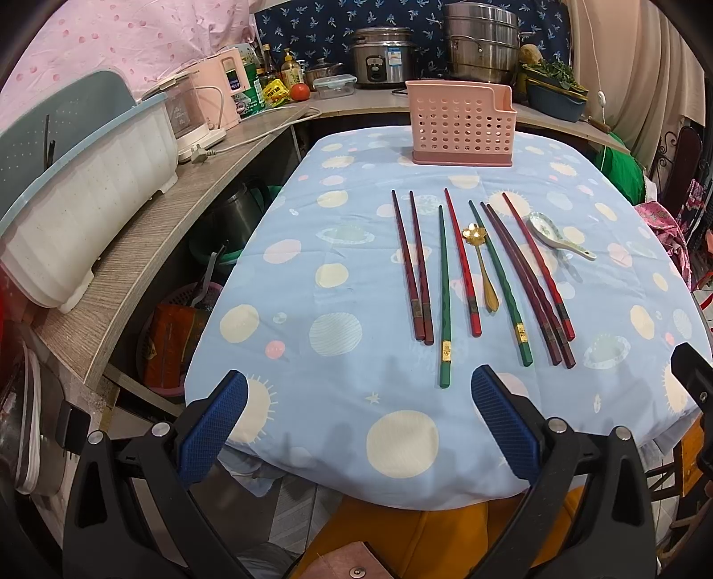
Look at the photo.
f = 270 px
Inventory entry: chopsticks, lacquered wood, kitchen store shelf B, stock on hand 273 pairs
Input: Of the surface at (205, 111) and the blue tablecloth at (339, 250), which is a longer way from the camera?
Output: The surface at (205, 111) is deeper.
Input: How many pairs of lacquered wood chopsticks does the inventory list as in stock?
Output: The inventory lists 273 pairs in stock.
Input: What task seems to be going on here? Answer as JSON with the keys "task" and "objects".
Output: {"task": "sorting or putting away eating utensils, probably into the holder", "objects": ["chopsticks", "spoons", "utensil holder"]}
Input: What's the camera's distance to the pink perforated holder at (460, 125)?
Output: It's roughly 362 mm from the lens.
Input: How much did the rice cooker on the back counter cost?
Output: Can't tell from the photo.
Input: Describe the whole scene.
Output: A gripper with two dark jaws reaches toward a table in a kitchen, where chopsticks and a couple of spoons are laid out in front of a perforated holder. A counter runs along the left and back, crowded with pots, bottles, food and appliances. Patterned cloths and curtains hang behind it.
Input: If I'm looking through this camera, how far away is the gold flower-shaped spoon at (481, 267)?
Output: Estimated at 267 mm.
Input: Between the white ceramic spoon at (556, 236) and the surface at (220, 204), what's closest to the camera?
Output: It looks like the white ceramic spoon at (556, 236) is nearer.
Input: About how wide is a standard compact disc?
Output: A standard compact disc is about 12 centimetres across.
